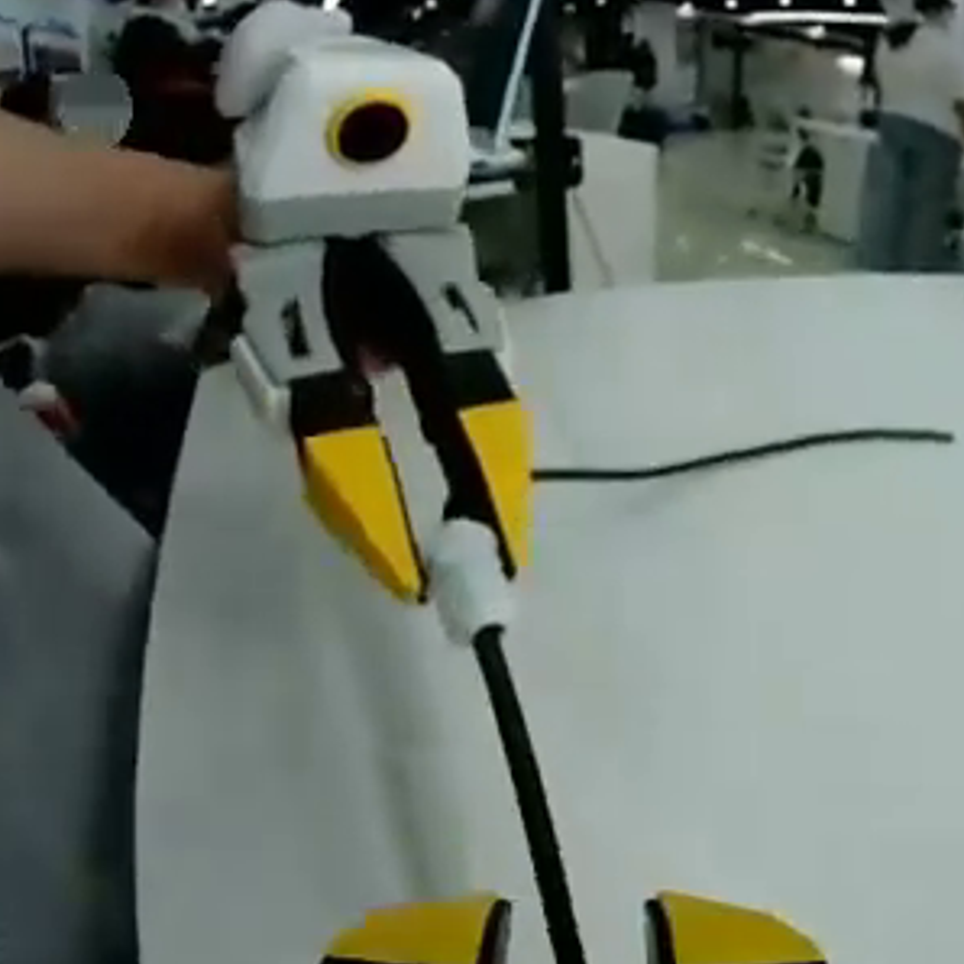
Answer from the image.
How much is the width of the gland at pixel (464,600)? Maybe 20 mm.
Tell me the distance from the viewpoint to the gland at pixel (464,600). I'd say 166 mm.
